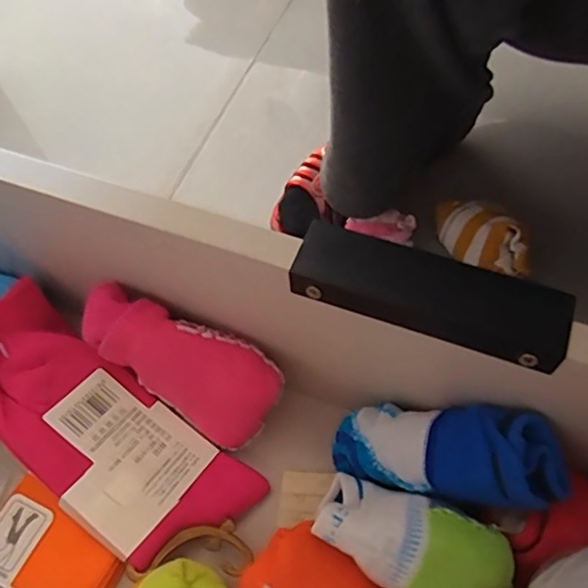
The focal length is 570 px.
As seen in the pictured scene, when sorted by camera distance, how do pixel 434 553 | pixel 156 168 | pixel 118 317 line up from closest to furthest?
pixel 434 553
pixel 118 317
pixel 156 168

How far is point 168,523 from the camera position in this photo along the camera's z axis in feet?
1.060

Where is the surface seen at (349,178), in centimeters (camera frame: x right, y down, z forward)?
(4.7, -9.5, 46.9)

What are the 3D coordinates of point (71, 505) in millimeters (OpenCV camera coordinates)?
(-123, 118, 316)

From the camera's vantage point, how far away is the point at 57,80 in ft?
2.379

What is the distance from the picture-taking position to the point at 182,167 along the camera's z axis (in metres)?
0.633

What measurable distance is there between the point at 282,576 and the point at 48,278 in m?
0.231

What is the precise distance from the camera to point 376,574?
0.887ft

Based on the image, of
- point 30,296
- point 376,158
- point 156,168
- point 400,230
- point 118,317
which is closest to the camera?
point 118,317

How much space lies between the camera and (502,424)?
0.267 metres

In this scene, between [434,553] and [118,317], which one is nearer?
[434,553]

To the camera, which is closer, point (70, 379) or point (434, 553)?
point (434, 553)

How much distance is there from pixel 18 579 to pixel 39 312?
15.3 cm

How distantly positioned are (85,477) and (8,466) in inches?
3.03

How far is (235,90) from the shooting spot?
0.687m

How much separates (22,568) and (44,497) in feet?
0.128

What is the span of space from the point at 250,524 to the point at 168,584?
74mm

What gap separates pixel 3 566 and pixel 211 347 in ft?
0.561

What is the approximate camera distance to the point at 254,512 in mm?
347

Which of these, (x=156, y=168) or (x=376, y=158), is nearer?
(x=376, y=158)

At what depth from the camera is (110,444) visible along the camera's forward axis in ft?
1.100

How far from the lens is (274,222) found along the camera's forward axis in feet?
1.939

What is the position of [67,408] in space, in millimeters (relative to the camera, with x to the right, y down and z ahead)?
(-132, 67, 336)
